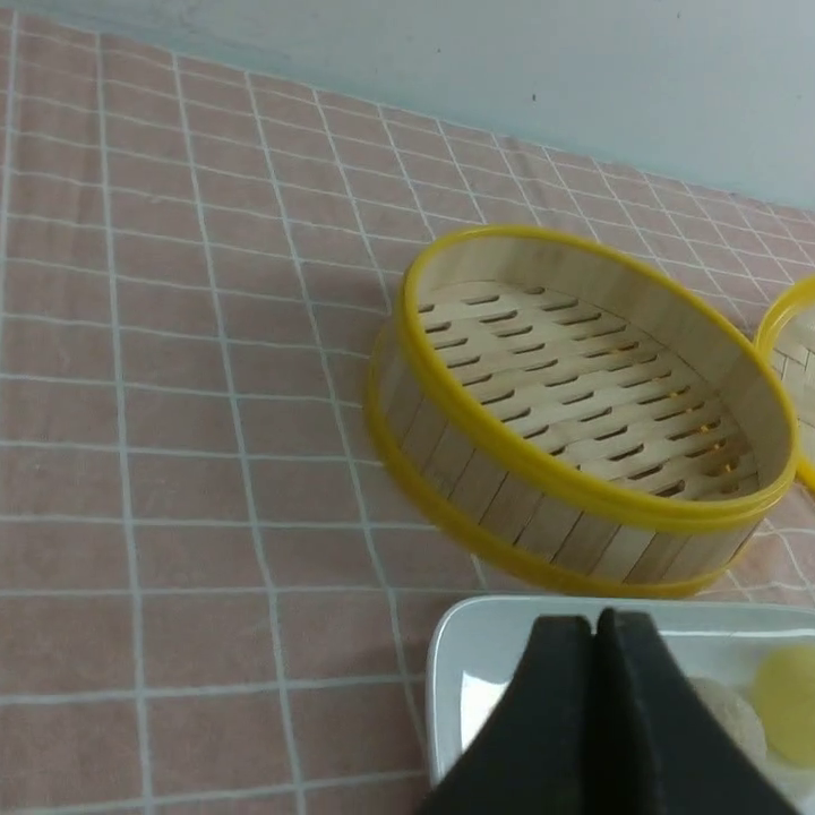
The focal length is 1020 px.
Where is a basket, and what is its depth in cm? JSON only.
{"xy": [578, 414], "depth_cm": 53.5}
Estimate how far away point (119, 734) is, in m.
0.344
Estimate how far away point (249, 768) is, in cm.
35.3
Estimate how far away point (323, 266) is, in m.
0.600
